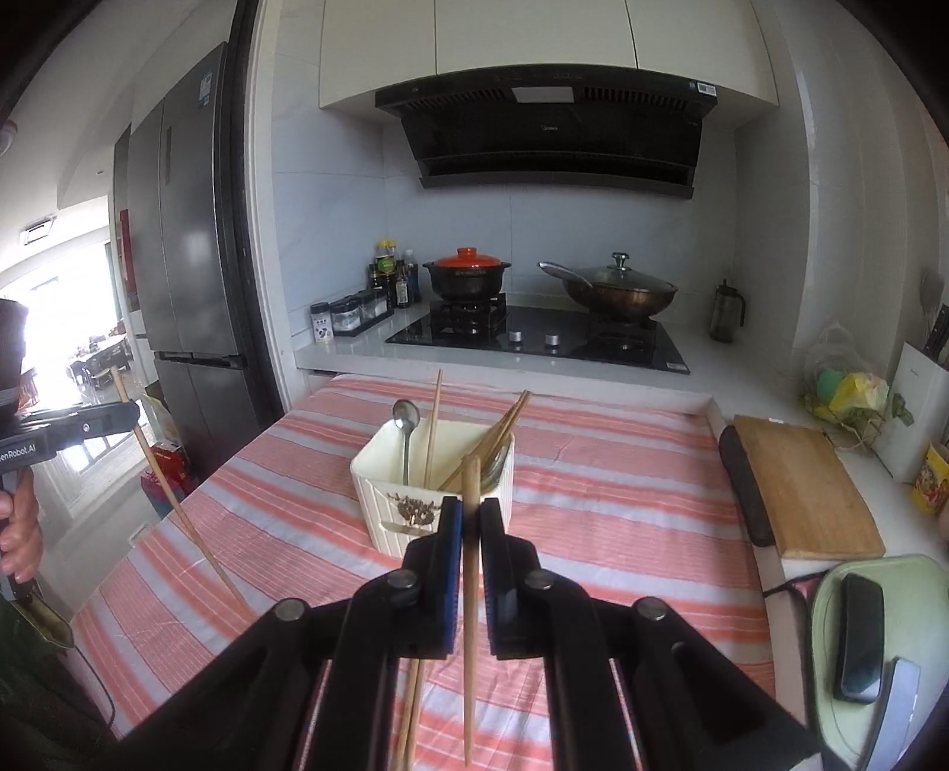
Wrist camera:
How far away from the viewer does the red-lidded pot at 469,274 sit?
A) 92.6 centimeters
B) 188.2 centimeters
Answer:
A
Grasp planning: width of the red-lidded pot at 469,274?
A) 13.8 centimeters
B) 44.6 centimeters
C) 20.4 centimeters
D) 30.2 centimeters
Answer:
C
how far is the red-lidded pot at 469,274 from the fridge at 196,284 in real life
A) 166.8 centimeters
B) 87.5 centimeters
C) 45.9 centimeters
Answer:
B
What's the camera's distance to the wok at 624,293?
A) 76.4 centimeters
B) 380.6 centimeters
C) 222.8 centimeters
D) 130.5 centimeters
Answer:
A
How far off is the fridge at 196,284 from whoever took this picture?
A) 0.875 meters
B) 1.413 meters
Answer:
A
